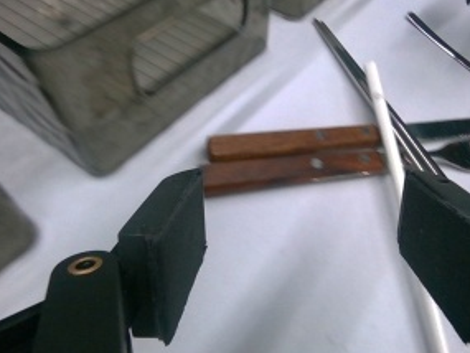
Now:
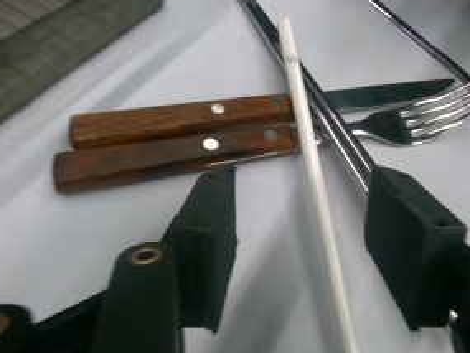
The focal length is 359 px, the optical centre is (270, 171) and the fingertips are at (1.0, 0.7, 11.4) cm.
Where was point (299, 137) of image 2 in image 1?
[387, 161]
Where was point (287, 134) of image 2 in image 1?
[377, 158]
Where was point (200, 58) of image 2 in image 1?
[299, 93]
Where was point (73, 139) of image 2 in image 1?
[211, 154]
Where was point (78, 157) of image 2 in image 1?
[215, 168]
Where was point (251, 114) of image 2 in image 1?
[346, 141]
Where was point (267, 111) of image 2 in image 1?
[359, 138]
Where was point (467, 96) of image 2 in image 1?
out of view
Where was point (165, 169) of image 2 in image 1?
[281, 181]
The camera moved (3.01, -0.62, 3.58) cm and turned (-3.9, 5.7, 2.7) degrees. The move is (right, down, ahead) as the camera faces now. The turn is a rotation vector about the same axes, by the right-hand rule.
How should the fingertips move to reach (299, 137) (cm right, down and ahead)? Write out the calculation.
In image 1: (387, 161)
Lens distortion: small
Without the rotation = (387, 161) rotated by (3.9, -5.7, -2.7) degrees = (348, 132)
Shift in x = 348 - 299 = 49 px
Pixels from centre = 348 - 270 = 78 px
Depth = (focal length * move right - pixels from centre * move ahead) / shift = (359 * 3.01 - 78 * 3.58) / 49 = (1080.59 - 279.24) / 49 = 801.35 / 49 = 16.4 cm
Right of the camera = (x - centre x) * depth / focal length = (299 - 270) * 16.4 / 359 = 1.3 cm
Down from the camera = (y - centre y) * depth / focal length = (137 - 171) * 16.4 / 359 = -1.6 cm
From the fingertips = (right, down, depth) - fingertips = (1.3, -1.6, 16.4) - (1.0, 0.7, 11.4) = (0.3, -2.3, 5.0) cm
If I closed now, would that point be between the fingertips? no
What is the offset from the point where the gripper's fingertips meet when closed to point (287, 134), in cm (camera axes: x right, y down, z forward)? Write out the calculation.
In image 1: (377, 158)
Lens distortion: small
Without the rotation = (377, 158) rotated by (3.9, -5.7, -2.7) degrees = (338, 130)
Shift in x = 338 - 287 = 51 px
Pixels from centre = 338 - 270 = 68 px
Depth = (focal length * move right - pixels from centre * move ahead) / shift = (359 * 3.01 - 68 * 3.58) / 51 = (1080.59 - 243.44) / 51 = 837.15 / 51 = 16.4 cm
Right of the camera = (x - centre x) * depth / focal length = (287 - 270) * 16.4 / 359 = 0.8 cm
Down from the camera = (y - centre y) * depth / focal length = (134 - 171) * 16.4 / 359 = -1.7 cm
From the fingertips = (right, down, depth) - fingertips = (0.8, -1.7, 16.4) - (1.0, 0.7, 11.4) = (-0.2, -2.4, 5.0) cm
If I closed now, would that point be between the fingertips? no
